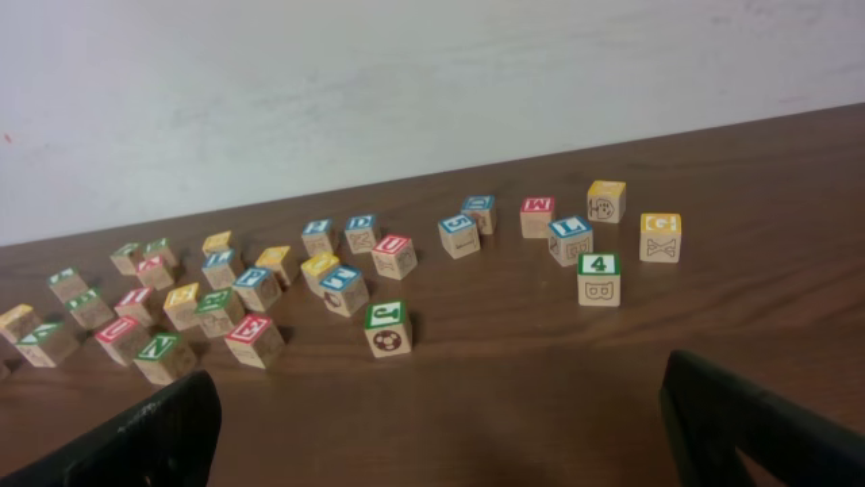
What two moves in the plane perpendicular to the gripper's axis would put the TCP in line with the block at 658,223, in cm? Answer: right: 19.0 and down: 6.6
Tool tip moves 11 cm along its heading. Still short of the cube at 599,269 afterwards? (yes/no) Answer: yes
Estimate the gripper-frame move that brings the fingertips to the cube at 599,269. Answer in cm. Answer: right: 12.7, down: 8.5 and forward: 21.9
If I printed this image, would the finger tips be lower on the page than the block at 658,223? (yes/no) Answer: yes
